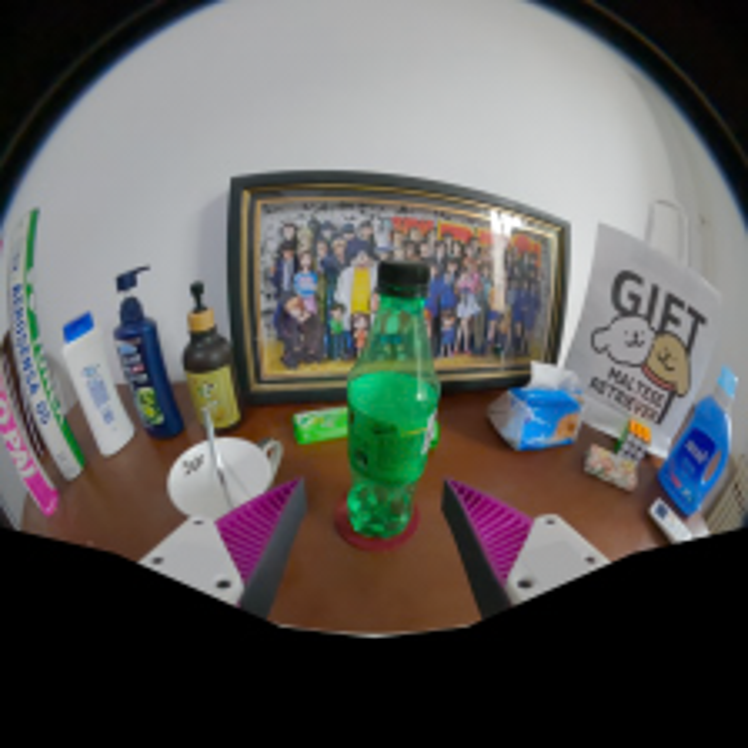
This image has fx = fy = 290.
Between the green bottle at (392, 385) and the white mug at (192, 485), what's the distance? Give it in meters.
approximately 0.201 meters
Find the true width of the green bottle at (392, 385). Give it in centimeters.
approximately 5.7 centimeters
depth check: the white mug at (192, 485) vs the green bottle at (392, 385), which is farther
the white mug
